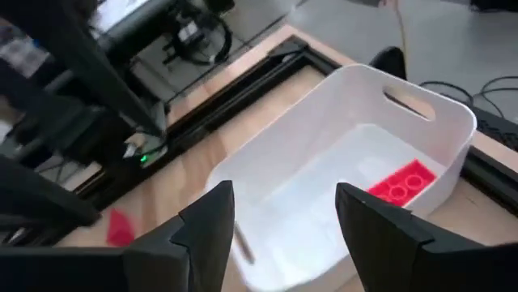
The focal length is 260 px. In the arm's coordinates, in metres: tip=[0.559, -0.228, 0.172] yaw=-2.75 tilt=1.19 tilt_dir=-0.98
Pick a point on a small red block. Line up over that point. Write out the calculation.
Small red block: pixel (121, 232)
Where the gripper would land: below the image
Gap right in the image ≈ -0.310 m
Gap up in the image ≈ 0.116 m
Image right, in the arm's axes = (cos(yaw), sin(yaw)) = (cos(-2.75), sin(-2.75)) = (-0.924, -0.382)
Image up, in the arm's axes = (-sin(yaw), cos(yaw)) = (0.382, -0.924)
Move = gap right × image right + gap up × image up = -0.310 × (-0.924, -0.382) + 0.116 × (0.382, -0.924) = (0.331, 0.011) m
New position = tip + move = (0.559, -0.228) + (0.331, 0.011) = (0.890, -0.217) m
Length of the move = √(0.331² + 0.011²) = 0.331 m
Lined up before moving (within 0.02 m)? 0.331 ≥ 0.02, so no
